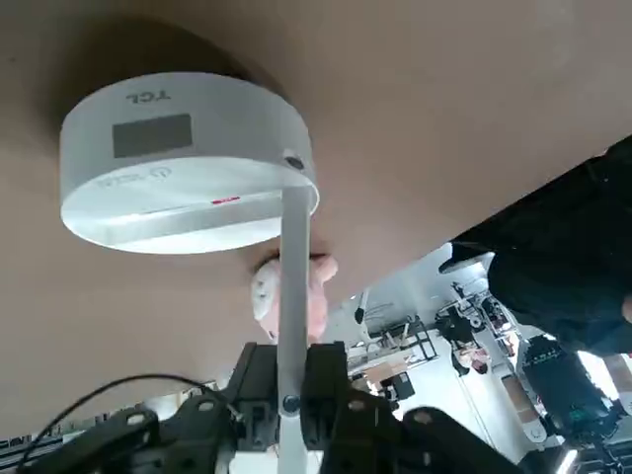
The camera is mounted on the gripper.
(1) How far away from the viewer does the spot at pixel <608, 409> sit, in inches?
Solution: It's roughly 64.4 inches from the lens.
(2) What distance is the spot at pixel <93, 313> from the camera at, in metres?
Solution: Maybe 0.351 metres.
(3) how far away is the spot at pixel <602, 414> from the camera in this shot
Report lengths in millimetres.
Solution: I'd estimate 1644 millimetres.
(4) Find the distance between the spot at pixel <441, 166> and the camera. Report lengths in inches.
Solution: 12.9 inches, roughly.
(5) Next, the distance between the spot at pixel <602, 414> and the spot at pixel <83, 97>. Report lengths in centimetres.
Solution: It comes to 215.2 centimetres.
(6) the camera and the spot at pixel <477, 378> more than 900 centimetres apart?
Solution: No.
